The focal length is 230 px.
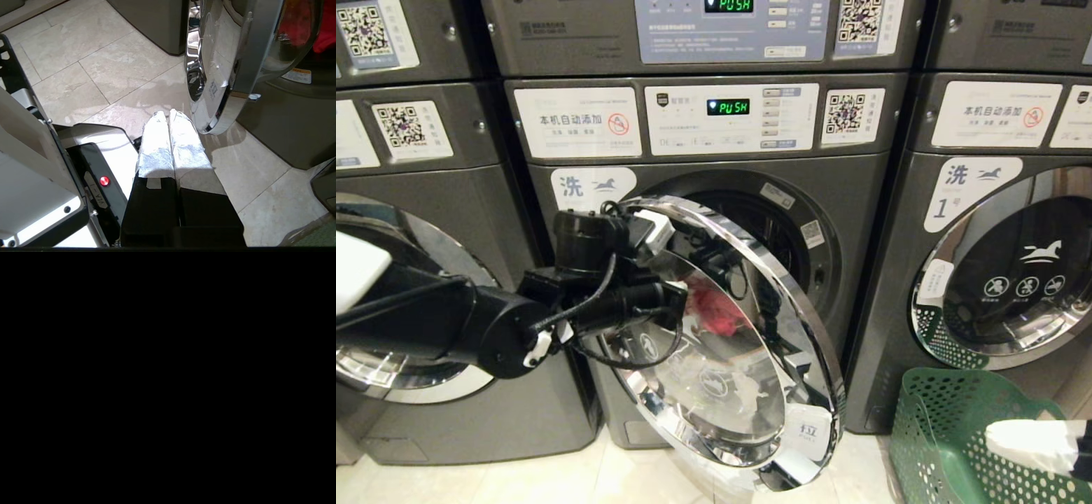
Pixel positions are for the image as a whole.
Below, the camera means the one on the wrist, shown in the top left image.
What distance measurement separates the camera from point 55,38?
121.8cm

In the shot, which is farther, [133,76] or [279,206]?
[133,76]

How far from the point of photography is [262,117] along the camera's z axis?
2.744 feet

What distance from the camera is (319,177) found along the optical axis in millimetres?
810

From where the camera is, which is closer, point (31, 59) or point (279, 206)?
point (279, 206)

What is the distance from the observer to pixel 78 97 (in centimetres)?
103.7

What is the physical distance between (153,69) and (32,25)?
814mm

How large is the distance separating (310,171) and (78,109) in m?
0.976

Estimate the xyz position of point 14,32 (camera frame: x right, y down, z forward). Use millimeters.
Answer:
(-898, -546, 1249)

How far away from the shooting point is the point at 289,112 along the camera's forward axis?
72.6cm

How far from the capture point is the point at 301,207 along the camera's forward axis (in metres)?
0.831

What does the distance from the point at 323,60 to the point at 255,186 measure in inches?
18.68

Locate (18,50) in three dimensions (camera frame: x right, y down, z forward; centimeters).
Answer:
(-82.6, -42.1, 118.7)

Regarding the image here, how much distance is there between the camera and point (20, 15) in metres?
1.258

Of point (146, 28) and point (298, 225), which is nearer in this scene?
point (298, 225)

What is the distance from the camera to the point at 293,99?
682 millimetres

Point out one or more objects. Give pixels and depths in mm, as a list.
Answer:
- tiled floor (92, 69): 1113 mm

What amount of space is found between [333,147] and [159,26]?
816mm
